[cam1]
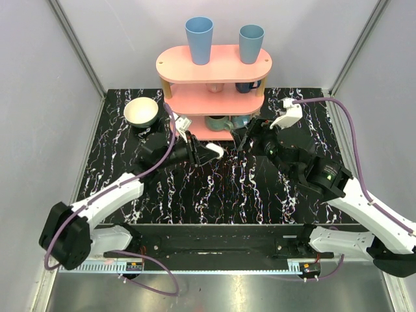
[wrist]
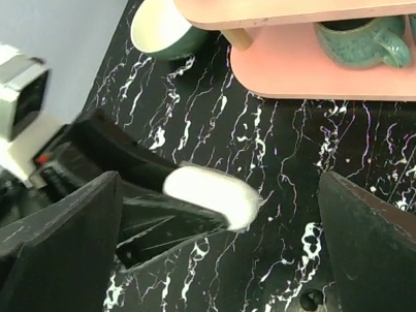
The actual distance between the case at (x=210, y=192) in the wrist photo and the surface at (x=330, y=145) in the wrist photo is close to 30.3 cm.
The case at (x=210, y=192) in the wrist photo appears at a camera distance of 27.6 cm.
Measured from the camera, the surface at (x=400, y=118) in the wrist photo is 49.4 cm away.
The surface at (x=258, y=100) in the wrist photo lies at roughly 61.7 cm from the camera.
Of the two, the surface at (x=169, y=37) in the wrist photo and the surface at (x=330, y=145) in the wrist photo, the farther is the surface at (x=169, y=37) in the wrist photo.
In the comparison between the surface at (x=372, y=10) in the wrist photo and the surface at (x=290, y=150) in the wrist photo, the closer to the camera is the surface at (x=372, y=10) in the wrist photo.
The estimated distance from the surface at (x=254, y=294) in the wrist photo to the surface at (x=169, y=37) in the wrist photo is 47.2 cm.
